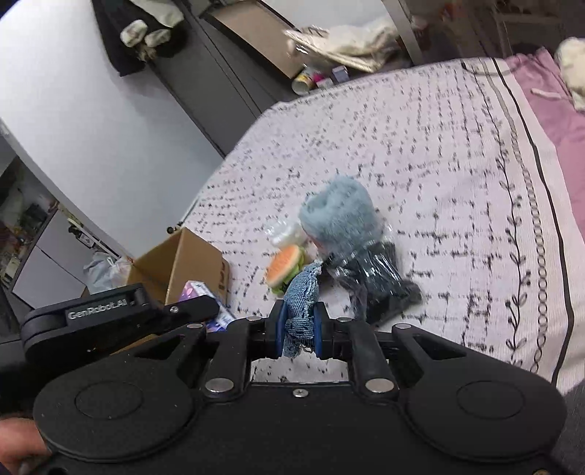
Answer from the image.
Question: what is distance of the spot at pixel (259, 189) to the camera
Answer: I'd say 49.2cm.

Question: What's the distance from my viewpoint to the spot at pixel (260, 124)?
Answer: The depth is 70.7cm.

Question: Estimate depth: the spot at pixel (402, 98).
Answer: I'd estimate 44.3cm.

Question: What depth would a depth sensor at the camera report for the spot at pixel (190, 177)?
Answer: Depth: 155.0cm.

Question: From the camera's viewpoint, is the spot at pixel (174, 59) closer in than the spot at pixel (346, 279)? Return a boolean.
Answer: false

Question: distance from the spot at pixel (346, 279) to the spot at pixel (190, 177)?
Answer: That's roughly 154.6cm.

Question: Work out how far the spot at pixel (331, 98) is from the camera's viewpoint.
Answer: About 59.1cm from the camera.

